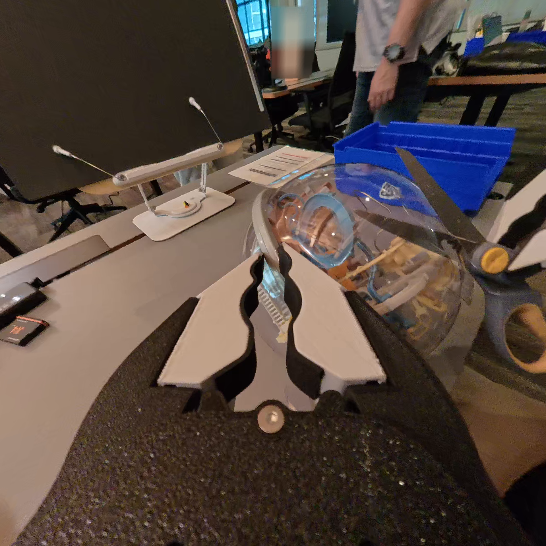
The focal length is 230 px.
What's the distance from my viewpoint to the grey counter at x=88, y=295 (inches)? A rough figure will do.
Depth: 16 in.

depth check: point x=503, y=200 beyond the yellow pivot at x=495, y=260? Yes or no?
Yes

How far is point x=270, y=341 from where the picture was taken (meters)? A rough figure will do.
Around 0.29 m.

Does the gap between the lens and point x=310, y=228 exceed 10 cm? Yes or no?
Yes

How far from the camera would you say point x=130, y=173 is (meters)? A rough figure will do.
It's 0.40 m away.

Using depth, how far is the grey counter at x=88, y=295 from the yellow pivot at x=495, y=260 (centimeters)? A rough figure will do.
I get 53 cm.

